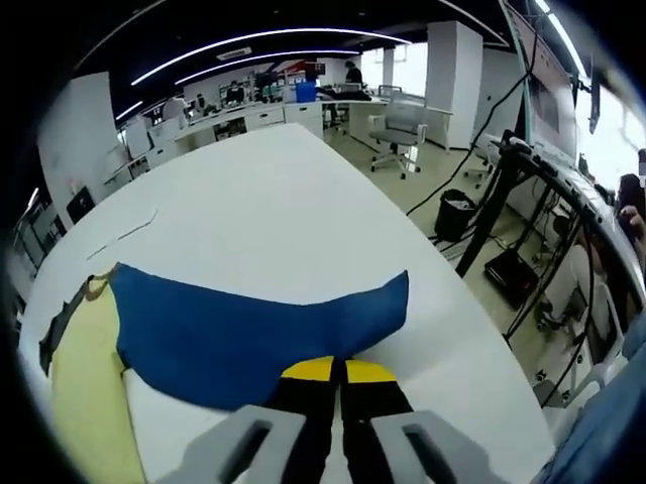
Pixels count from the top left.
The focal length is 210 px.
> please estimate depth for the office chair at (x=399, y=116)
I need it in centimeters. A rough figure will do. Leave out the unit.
199
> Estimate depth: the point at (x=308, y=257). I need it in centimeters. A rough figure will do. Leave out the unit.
25
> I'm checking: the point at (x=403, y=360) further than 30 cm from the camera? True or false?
False.
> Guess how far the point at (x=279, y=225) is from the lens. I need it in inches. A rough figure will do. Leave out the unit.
12
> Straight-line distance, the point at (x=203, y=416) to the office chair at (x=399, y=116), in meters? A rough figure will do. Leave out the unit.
2.74
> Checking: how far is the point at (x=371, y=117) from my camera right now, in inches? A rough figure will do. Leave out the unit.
77
